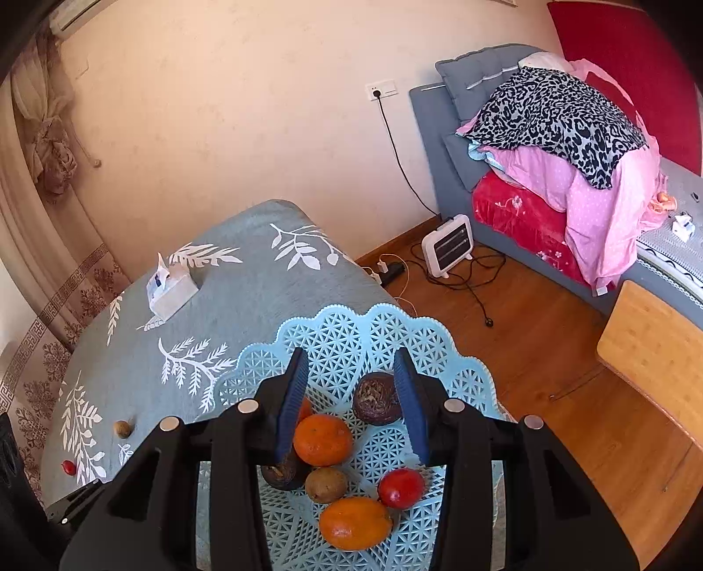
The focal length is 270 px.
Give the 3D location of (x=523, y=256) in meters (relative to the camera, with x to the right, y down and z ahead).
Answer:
(0.850, -0.153, 1.105)

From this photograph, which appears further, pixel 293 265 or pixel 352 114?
pixel 352 114

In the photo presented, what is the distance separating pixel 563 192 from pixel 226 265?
111.0 centimetres

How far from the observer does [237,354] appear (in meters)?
0.289

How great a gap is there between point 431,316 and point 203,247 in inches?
37.62

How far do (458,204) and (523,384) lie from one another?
101.5 cm

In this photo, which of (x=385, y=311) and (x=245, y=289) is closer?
(x=385, y=311)

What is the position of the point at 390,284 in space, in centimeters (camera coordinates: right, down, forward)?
(22.0, -2.1, 139.1)

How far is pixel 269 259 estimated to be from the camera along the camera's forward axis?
1.372 ft

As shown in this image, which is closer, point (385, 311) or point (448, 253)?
point (385, 311)

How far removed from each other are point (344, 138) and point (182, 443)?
1351 millimetres

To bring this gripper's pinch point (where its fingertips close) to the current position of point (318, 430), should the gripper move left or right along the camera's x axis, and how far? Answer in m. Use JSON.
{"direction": "left", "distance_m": 0.020}

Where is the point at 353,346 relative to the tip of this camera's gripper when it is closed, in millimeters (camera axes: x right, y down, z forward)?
(3, 8, 75)

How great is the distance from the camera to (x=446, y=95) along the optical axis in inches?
43.37

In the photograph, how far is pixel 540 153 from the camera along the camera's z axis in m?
0.762

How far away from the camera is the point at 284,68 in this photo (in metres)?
0.888

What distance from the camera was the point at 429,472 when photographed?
132mm

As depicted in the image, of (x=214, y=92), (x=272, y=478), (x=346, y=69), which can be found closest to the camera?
(x=272, y=478)

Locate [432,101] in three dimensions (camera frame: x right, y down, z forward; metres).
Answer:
(0.440, -0.980, 1.123)

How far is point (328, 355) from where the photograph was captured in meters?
0.212

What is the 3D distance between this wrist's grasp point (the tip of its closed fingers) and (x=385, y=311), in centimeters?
6.2

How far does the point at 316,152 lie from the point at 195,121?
585 mm

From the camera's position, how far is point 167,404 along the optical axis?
25.9 centimetres

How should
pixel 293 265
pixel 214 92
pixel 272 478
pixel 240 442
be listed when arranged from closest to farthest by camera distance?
pixel 240 442
pixel 272 478
pixel 293 265
pixel 214 92

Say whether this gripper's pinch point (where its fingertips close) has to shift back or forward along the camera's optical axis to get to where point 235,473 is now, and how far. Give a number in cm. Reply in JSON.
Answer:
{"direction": "back", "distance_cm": 7.9}

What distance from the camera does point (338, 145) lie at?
117.4 centimetres

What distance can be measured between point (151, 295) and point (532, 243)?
1.334 meters
